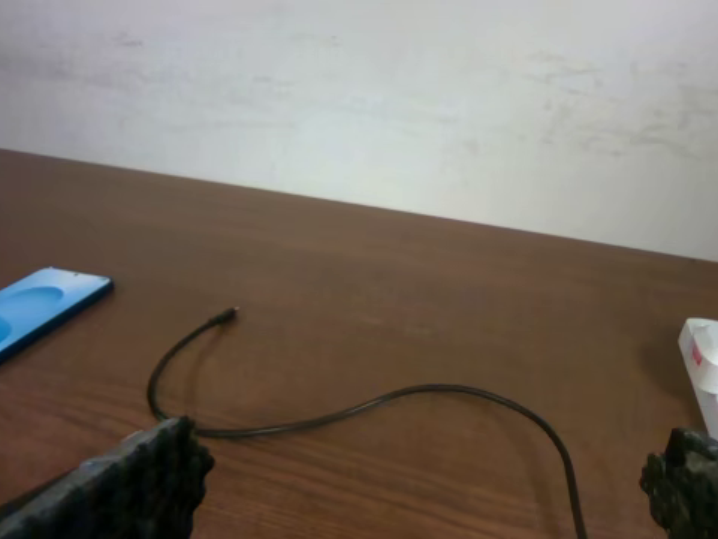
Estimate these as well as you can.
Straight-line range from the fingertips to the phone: 0.434 meters.
